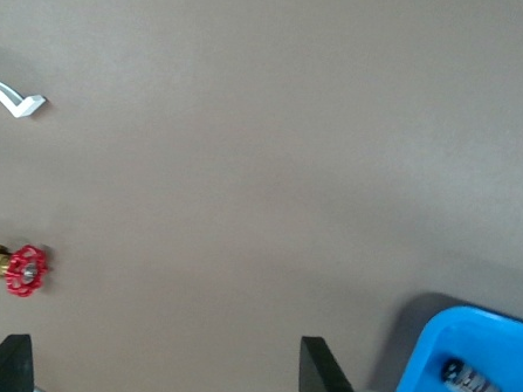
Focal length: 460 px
How far does the TCP still need to travel forward to reach the level of the white curved clip (inches)? Leave out the unit.
10.9
fingertips—the capacitor distance (inches)? Leave out the unit.
15.3
How far do I shift left or right to line up with the white curved clip (inches)?
left 6.1
